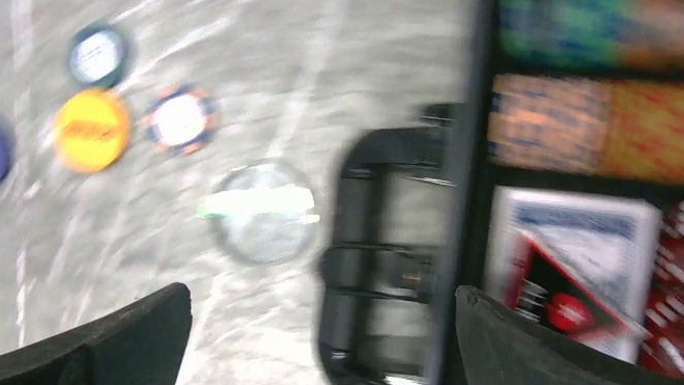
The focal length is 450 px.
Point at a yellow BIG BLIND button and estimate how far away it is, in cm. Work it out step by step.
Location: (93, 128)
Opposite edges: (92, 89), (92, 171)
Size in the image = 171 − 89 = 82 px
Real size ≈ 5.0 cm
Distance from the camera = focal length × real size ÷ size in the image = 450 × 5.0 ÷ 82 = 27.4 cm
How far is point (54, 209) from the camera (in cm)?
28.5
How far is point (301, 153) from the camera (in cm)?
25.2
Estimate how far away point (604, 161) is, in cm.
18.6
